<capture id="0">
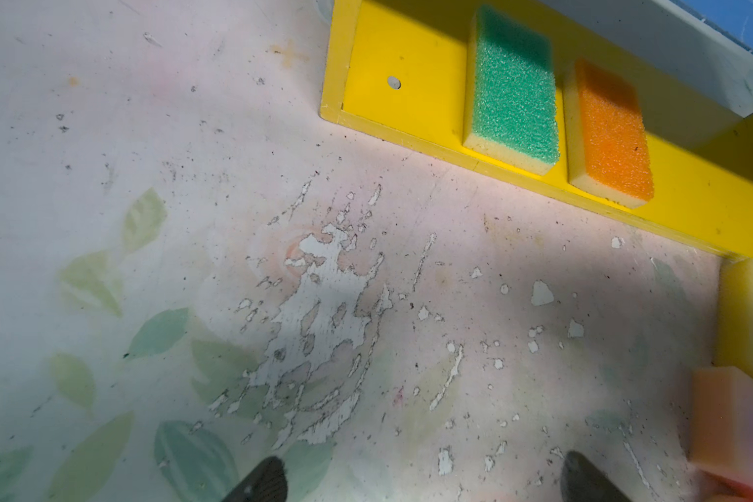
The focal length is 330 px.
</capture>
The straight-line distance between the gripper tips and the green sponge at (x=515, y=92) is twenty-four centimetres.
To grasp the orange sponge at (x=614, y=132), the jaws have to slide right.
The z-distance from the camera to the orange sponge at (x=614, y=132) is twenty-eight centimetres.
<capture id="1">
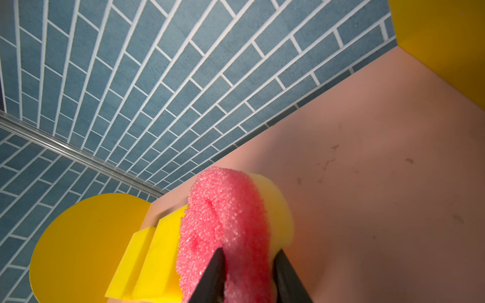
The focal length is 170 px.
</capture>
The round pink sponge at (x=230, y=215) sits three centimetres from the gripper's fingertips.
